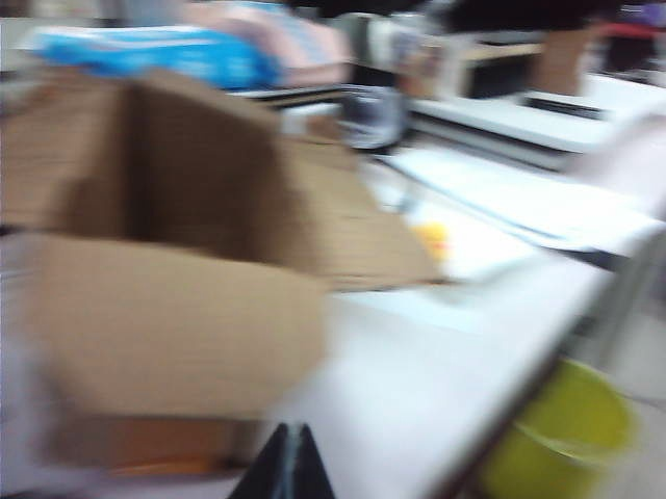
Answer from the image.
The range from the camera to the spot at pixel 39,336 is 14 cm.
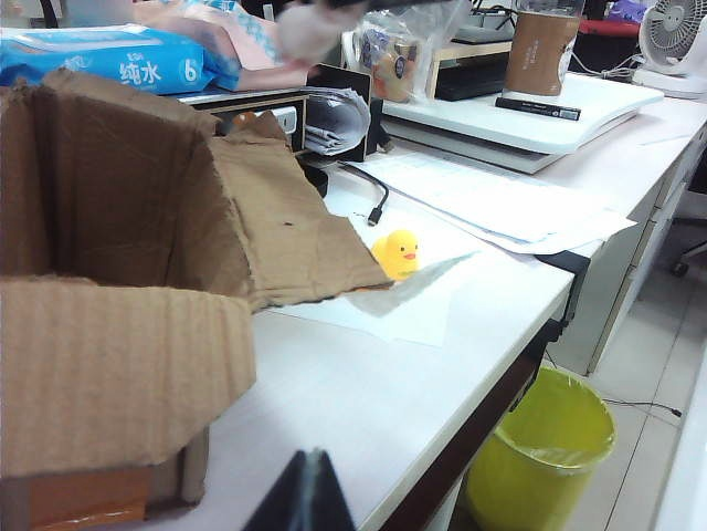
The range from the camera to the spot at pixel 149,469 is 23 cm.
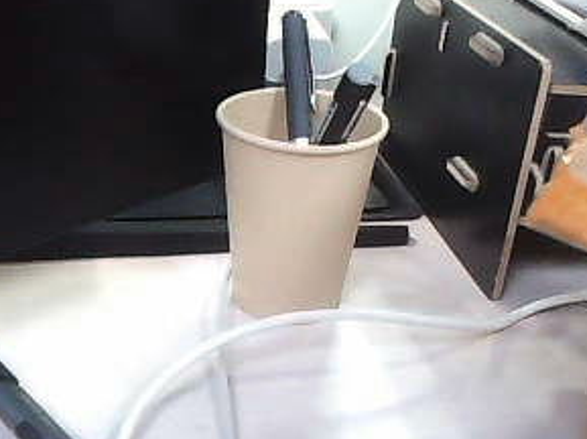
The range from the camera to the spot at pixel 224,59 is 43 cm.
